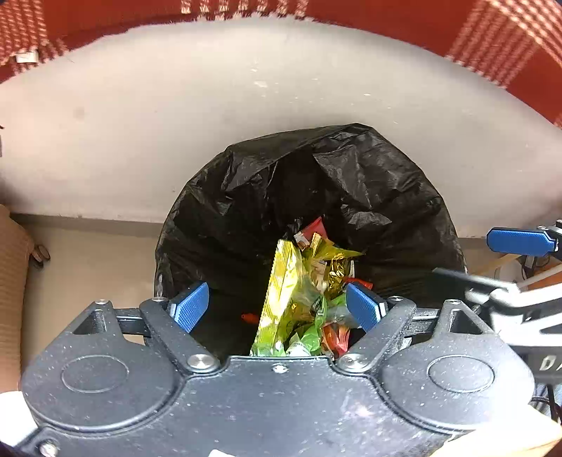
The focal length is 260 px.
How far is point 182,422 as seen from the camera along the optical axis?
38mm

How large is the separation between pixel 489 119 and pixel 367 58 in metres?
0.20

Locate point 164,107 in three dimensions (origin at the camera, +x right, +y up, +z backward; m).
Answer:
(-0.131, 0.129, -0.257)

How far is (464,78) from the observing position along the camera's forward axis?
20.4 centimetres

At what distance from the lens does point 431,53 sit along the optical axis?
0.19 m

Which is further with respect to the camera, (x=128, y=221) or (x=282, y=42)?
(x=128, y=221)

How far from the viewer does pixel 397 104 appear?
253 millimetres

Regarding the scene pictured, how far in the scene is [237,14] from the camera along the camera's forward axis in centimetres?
13.5

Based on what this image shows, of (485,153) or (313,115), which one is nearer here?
(313,115)

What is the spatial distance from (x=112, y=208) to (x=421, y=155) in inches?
22.48

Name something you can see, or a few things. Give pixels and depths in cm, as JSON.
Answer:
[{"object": "beige floor", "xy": [91, 260], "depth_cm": 51.9}, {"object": "black bag", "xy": [369, 183], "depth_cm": 26.9}]

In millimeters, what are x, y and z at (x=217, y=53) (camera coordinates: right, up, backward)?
(-57, 156, -203)

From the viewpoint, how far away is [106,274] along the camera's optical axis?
1.687 ft

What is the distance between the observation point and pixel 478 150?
30.5 cm

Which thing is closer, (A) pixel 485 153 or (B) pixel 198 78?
(B) pixel 198 78

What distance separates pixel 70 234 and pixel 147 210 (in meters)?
0.31

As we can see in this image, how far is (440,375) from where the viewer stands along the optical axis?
0.154 ft

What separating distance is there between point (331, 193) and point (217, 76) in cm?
17.8
